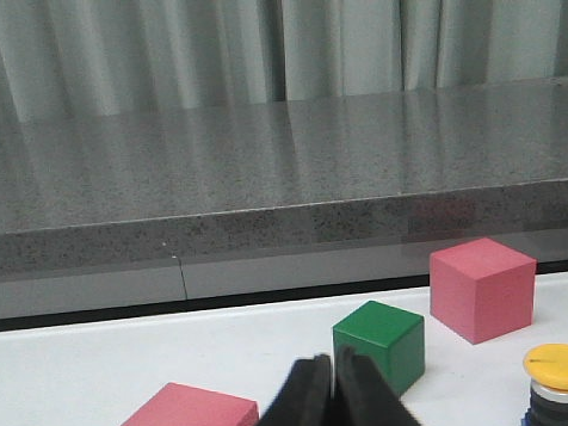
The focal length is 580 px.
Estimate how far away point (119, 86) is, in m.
1.10
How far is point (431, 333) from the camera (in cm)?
49.0
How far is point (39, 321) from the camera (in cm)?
56.4
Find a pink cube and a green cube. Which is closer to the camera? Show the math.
Pink cube: at (482, 279), depth ≈ 44.8 cm
Green cube: at (384, 333), depth ≈ 40.4 cm
Depths: 40.4 < 44.8
Closer: green cube
